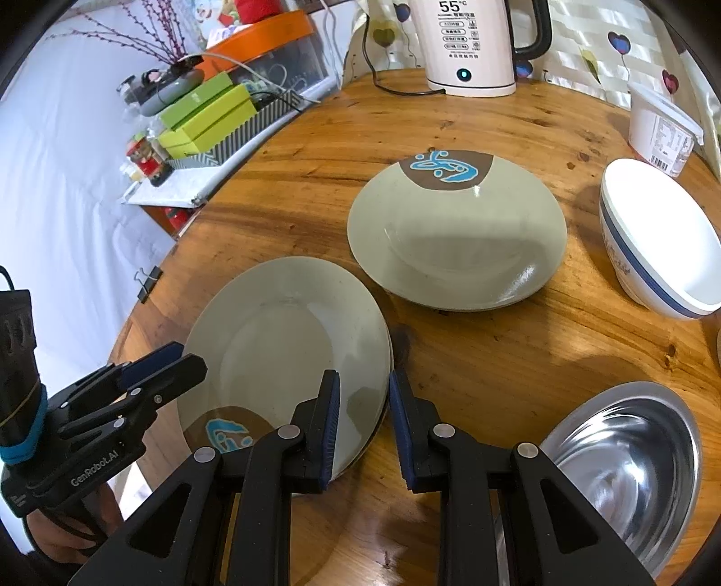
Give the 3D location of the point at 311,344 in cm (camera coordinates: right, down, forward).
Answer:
(-2.9, 2.2, 16.1)

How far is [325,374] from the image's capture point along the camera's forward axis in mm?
114

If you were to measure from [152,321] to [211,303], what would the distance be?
14.6cm

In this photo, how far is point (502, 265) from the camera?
0.491 feet

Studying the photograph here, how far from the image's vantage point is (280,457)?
0.212 feet

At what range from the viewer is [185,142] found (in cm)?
37.0

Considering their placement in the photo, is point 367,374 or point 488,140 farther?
point 488,140

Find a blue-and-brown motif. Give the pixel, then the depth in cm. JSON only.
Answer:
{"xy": [448, 174], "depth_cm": 19.6}

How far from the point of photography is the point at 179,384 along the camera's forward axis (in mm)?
133

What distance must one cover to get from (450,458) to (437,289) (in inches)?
4.01

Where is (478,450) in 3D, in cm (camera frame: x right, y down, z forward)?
(3.4, 4.1, 6.6)

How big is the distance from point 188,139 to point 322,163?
306mm

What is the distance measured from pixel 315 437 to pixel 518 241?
161 mm

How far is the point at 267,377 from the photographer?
15.9 centimetres

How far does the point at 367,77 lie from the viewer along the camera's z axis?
435mm

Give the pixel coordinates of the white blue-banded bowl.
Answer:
[659,253]

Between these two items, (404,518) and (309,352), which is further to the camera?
(309,352)

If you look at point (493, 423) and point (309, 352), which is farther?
point (309, 352)

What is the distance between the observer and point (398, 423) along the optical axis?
0.298 ft

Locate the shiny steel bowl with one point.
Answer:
[630,464]
